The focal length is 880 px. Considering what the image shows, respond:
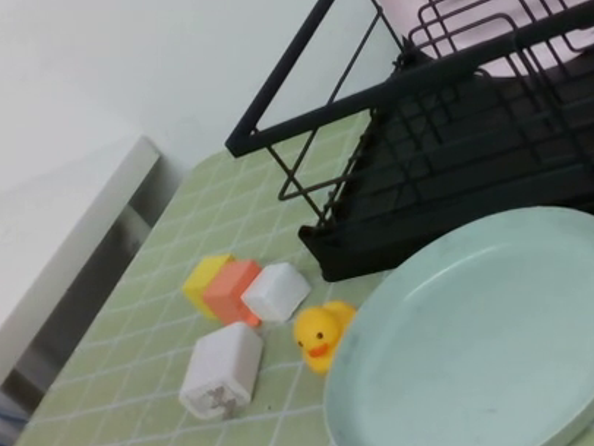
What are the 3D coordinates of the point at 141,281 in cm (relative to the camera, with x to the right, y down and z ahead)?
(-13.8, 5.2, 79.8)

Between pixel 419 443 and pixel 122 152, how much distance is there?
2.209ft

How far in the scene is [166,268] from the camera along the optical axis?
0.789 meters

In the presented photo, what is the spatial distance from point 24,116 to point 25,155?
2.62 inches

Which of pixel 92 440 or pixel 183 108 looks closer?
pixel 92 440

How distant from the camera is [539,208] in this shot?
51.7 centimetres

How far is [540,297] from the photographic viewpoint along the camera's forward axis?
0.482 metres

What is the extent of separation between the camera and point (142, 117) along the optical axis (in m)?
1.018

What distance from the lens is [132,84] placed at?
98.9 cm

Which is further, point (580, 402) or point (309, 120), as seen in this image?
point (309, 120)

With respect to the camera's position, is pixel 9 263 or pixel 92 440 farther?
pixel 9 263

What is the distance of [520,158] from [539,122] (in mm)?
30

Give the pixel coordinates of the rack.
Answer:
(534,160)

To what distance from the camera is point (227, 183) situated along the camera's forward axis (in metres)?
0.838

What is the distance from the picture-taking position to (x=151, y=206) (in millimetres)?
1118

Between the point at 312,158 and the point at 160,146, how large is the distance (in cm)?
32.3

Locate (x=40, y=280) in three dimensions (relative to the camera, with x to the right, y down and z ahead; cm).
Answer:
(-25.8, 5.8, 91.4)

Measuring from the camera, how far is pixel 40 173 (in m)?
1.143
